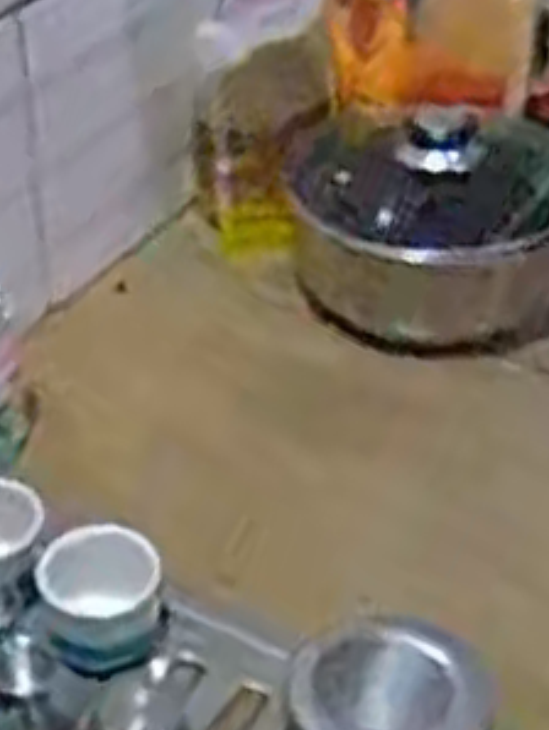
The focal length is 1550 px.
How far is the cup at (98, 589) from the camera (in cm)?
83.5
